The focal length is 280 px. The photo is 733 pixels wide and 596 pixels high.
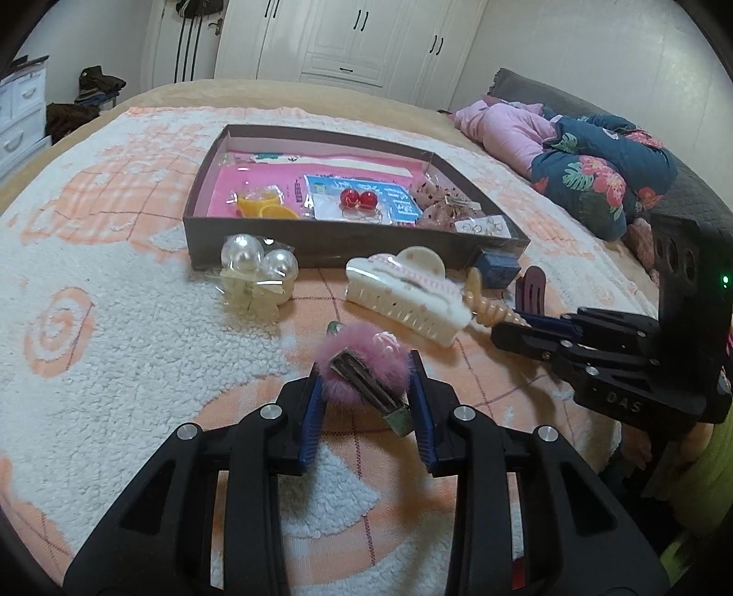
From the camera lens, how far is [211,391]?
10.7cm

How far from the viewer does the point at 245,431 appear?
0.07 m

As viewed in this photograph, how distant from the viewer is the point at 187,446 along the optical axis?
2.20 inches

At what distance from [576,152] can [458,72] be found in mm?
2474

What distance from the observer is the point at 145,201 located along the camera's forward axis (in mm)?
188

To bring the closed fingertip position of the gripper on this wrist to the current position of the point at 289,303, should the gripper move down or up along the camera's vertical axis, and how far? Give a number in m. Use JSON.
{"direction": "up", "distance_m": 0.028}

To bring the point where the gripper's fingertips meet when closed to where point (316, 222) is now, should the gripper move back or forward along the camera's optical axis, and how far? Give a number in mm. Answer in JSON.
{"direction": "forward", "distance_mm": 33}

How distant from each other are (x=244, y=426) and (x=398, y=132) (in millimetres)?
699

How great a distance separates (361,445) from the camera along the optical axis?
0.11 m

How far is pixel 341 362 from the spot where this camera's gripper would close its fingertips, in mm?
36

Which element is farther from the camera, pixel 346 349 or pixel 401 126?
pixel 401 126

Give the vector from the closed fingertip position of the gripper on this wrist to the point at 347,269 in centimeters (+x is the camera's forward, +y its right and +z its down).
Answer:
(2.9, -1.0, -4.7)

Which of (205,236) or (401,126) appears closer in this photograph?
(205,236)

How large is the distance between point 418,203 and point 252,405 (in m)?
0.27

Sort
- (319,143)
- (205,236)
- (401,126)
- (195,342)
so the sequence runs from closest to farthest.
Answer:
(195,342) → (205,236) → (319,143) → (401,126)

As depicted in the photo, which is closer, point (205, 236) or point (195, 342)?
point (195, 342)

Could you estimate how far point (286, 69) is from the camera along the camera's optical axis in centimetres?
185.5

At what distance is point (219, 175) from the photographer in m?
0.25

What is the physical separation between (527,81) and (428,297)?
2325 millimetres

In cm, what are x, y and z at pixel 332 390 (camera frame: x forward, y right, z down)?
(9.5, -1.2, 3.5)

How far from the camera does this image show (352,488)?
95 mm

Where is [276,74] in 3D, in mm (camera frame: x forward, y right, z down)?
(1867, -803, -1930)

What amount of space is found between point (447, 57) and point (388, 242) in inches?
122.01

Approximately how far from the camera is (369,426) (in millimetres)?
117

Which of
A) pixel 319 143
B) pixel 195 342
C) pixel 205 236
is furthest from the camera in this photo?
pixel 319 143

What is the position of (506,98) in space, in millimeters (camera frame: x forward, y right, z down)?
(1536, 1044, -1437)
